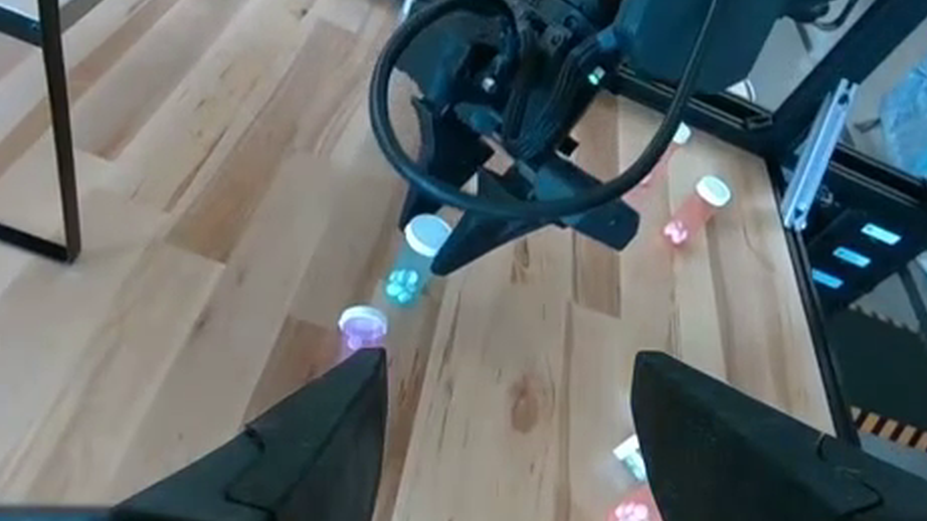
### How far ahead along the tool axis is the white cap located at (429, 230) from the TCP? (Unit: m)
0.266 m

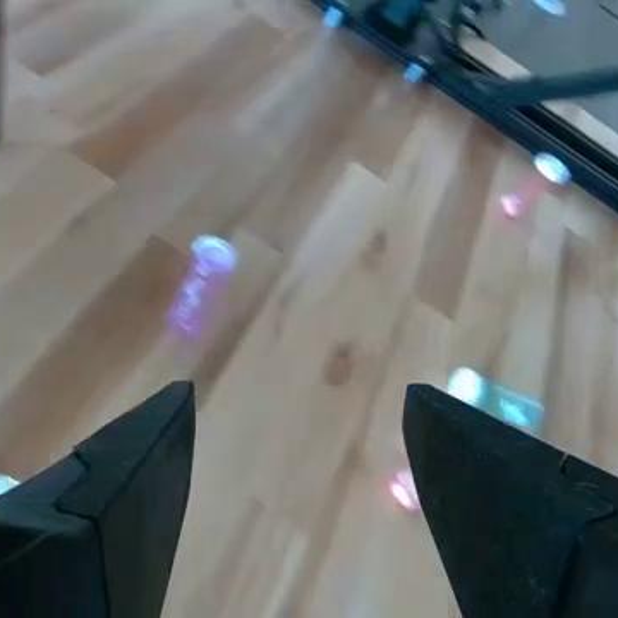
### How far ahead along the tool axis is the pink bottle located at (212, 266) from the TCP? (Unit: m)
0.253 m

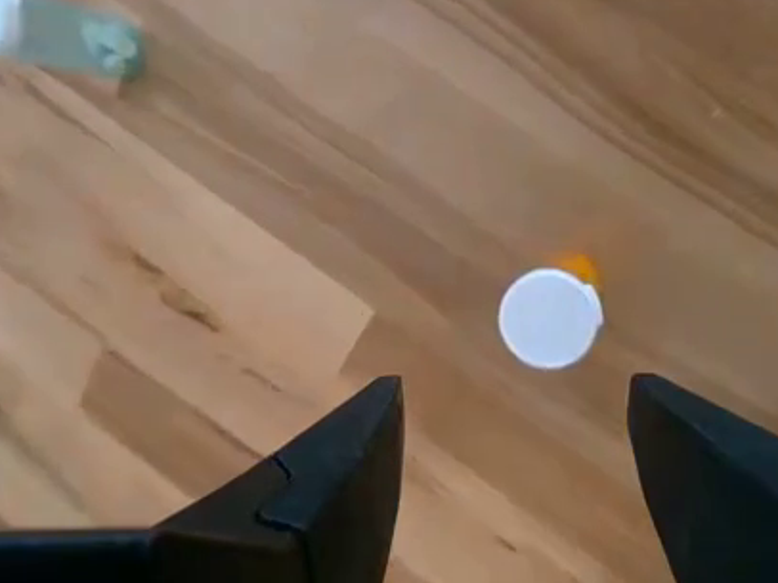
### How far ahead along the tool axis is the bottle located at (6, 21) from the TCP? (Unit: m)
0.119 m

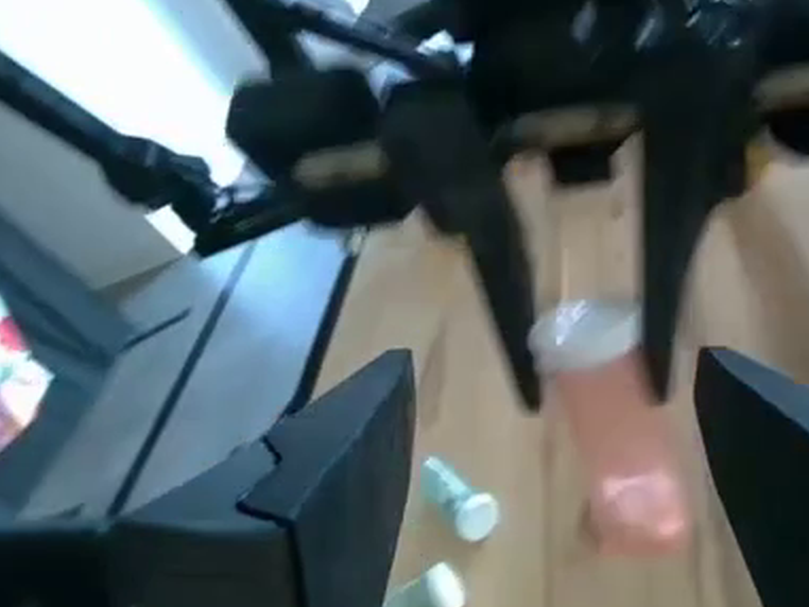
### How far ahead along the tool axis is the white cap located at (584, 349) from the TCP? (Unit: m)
0.060 m

